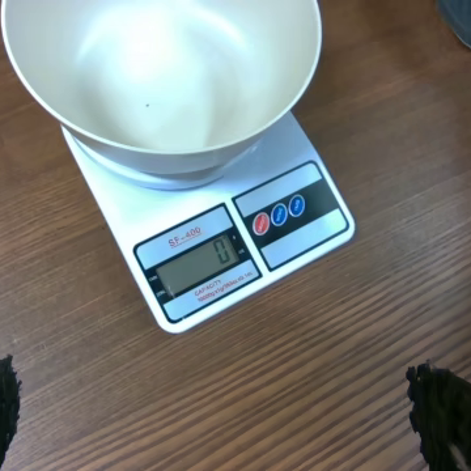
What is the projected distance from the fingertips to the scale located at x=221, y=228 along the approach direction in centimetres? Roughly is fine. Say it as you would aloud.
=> eighteen centimetres
